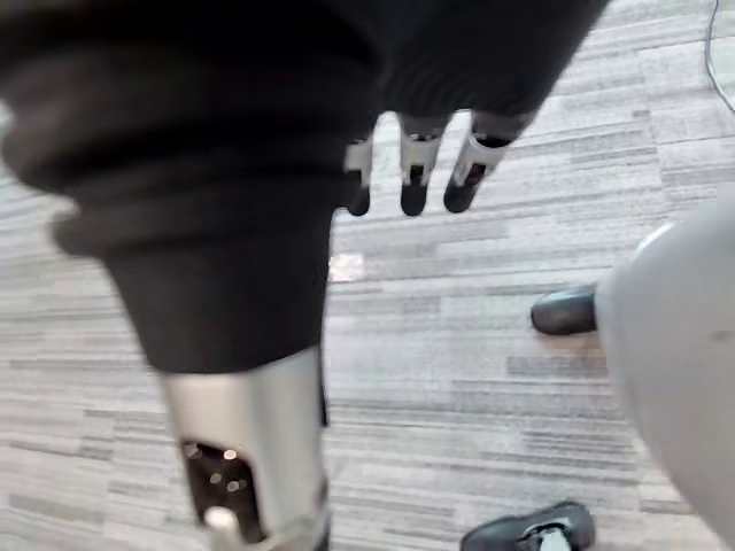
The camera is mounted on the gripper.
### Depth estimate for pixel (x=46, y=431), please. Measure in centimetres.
81.8

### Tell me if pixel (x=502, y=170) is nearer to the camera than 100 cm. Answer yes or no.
yes

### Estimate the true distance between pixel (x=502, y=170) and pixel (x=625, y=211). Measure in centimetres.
20.3

